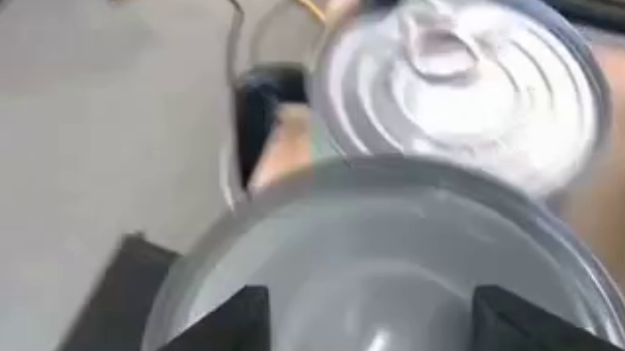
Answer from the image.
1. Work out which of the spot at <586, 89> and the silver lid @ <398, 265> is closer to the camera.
the silver lid @ <398, 265>
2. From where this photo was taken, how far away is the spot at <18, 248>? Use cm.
approximately 123.2 centimeters
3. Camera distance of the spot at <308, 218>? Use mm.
approximately 113 millimeters
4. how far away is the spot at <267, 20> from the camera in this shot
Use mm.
approximately 1624 millimeters
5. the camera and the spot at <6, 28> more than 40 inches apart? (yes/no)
yes
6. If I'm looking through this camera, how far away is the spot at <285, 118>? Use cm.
approximately 36.2 centimeters
